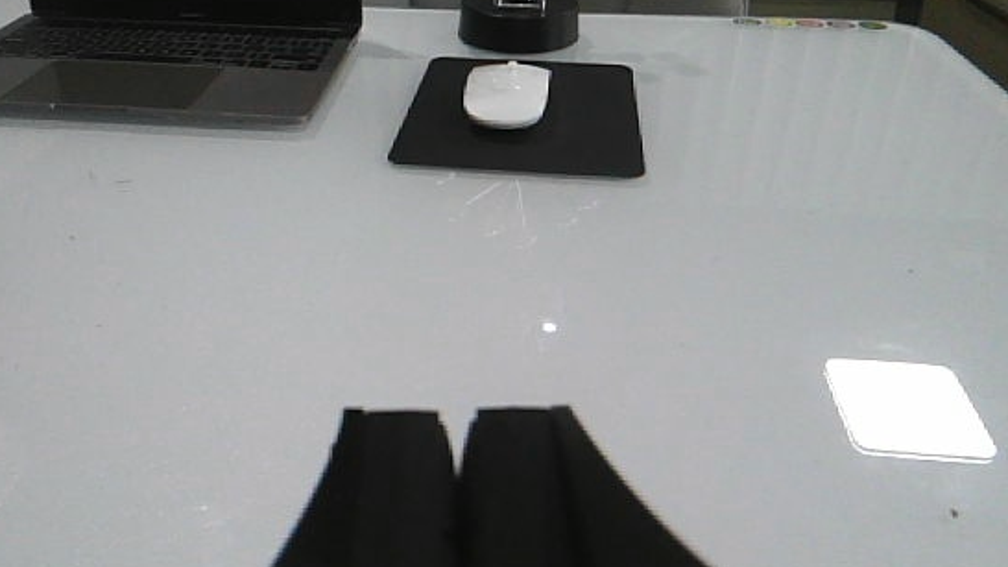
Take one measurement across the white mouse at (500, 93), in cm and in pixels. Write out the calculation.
Actual span ≈ 5.6 cm
Opposite edges: (466, 89), (545, 100)
Span in pixels = √((545 − 466)² + (100 − 89)²) = 80 px
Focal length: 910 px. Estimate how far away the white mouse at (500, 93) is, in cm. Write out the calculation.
Distance from the camera = focal length × actual span ÷ span in pixels = 910 × 5.6 ÷ 80 = 63.7 cm
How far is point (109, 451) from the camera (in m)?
0.36
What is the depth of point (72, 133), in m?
0.62
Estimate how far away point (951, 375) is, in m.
0.40
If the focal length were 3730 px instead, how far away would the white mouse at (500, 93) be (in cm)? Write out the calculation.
Distance from the camera = focal length × actual span ÷ span in pixels = 3730 × 5.6 ÷ 80 = 261.1 cm
